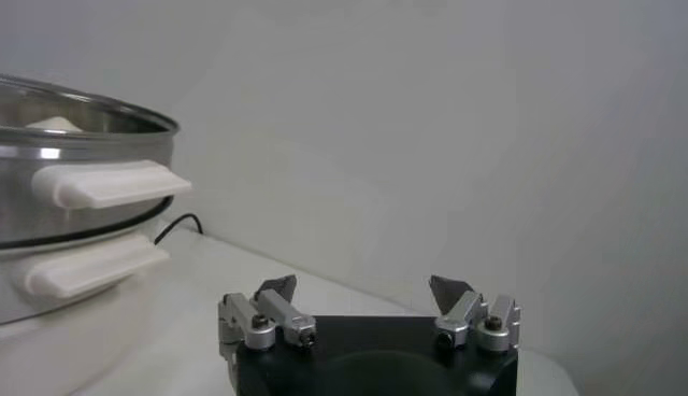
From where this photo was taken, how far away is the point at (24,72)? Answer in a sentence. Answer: Measured from the camera, the point at (24,72) is 690 mm away.
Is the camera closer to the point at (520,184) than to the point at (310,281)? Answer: yes
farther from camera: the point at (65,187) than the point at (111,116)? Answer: no
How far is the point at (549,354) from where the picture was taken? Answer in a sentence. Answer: The z-distance from the camera to the point at (549,354) is 512 mm.
